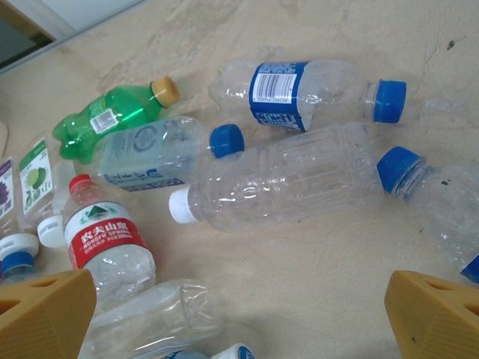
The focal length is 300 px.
Considering the blue-labelled bottle at (441, 194) and the green bottle at (127, 106), the object farther from the gripper's fingertips is the green bottle.
Carrying the yellow cap at (163, 87) to the blue-labelled bottle at (441, 194) means a horizontal move to the right in the frame.
Vertical direction of the yellow cap at (163, 87) from the blue-labelled bottle at (441, 194) in the frame: up
toward the yellow cap at (163, 87), the camera-relative depth direction for the blue-labelled bottle at (441, 194): farther
